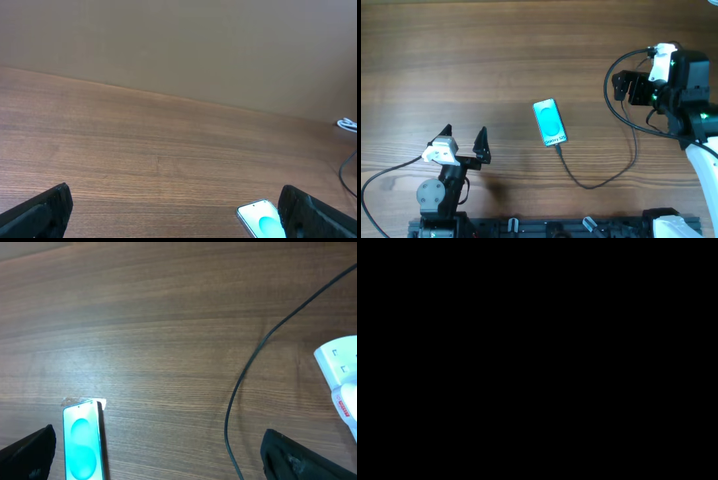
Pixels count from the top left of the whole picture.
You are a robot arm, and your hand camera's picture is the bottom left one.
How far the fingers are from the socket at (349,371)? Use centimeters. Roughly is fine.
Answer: 28 cm
